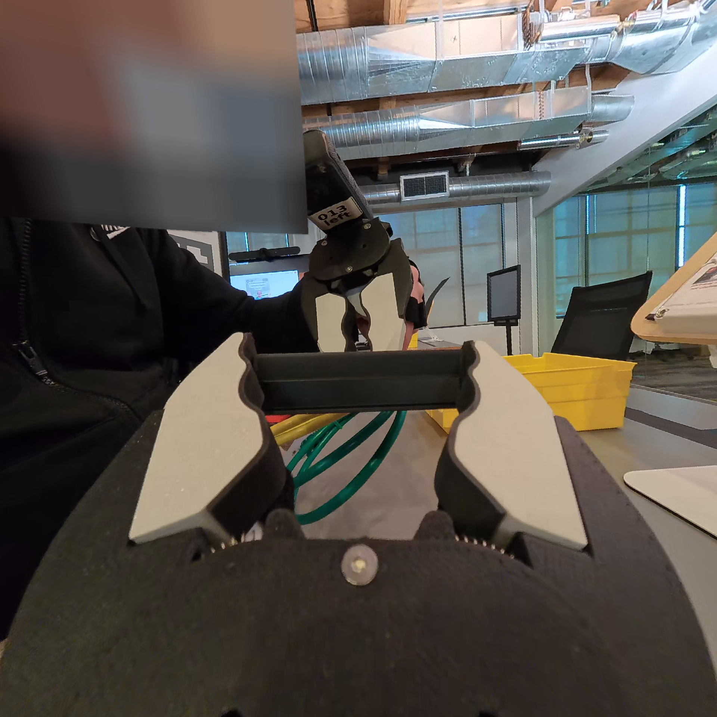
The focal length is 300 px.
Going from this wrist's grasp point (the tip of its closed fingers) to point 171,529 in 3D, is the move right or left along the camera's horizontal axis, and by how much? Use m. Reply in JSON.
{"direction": "left", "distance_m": 0.036}

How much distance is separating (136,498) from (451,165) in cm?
564.2

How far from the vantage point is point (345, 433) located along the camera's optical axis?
1.749 ft

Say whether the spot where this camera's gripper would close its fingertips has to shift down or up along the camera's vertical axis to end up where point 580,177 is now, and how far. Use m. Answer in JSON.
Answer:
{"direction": "up", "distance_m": 2.211}

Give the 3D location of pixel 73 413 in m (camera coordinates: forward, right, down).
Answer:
(0.232, -0.220, 0.043)

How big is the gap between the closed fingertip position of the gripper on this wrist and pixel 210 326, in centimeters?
38.1

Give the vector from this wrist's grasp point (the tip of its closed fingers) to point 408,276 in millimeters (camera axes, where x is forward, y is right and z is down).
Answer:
(80, 37, -51)

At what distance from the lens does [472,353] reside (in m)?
0.112

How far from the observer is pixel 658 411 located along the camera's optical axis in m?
0.531

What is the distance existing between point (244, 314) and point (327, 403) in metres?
0.387

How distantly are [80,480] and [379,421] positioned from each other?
0.239 metres

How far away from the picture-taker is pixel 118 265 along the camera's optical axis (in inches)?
11.94

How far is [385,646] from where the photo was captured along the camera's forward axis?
4.1cm

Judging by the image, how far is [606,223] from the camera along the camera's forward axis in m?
4.853

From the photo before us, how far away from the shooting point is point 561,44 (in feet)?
7.349

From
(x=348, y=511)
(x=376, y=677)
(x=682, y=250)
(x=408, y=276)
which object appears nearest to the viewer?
(x=376, y=677)

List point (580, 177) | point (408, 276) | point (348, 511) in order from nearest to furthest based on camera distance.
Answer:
point (408, 276) → point (348, 511) → point (580, 177)

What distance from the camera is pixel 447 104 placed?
2.901m

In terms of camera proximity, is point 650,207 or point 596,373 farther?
point 650,207

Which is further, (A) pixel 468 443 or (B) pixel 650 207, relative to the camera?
(B) pixel 650 207

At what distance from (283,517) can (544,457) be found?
6.2cm

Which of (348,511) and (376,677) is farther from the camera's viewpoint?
(348,511)

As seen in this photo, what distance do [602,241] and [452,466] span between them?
6529mm

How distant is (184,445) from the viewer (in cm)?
7.4

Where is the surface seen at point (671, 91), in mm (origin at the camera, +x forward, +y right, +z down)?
(2582, 2685, -2294)

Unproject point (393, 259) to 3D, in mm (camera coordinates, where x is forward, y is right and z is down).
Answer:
(234, 27, -77)

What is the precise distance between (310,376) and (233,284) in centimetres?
429.1
